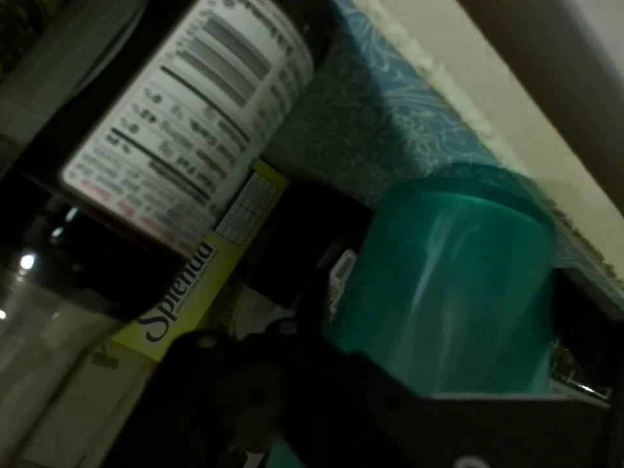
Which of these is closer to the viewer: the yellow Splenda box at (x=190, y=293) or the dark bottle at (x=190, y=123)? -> The dark bottle
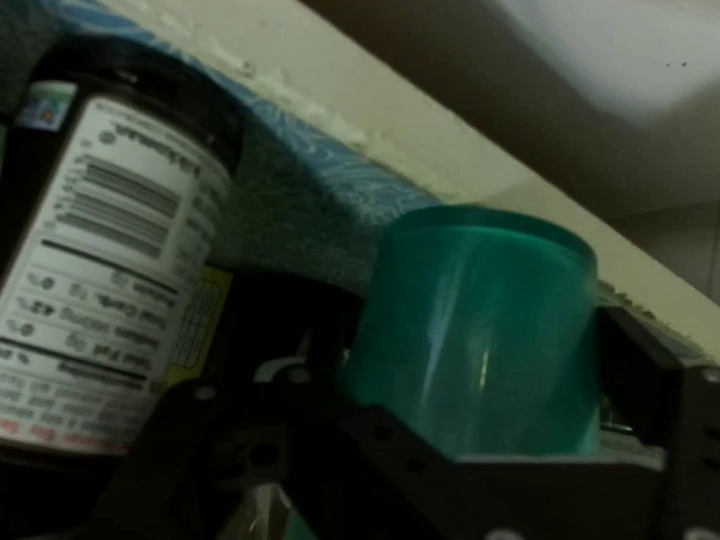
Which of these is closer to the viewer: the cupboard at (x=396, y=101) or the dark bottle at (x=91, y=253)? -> The dark bottle
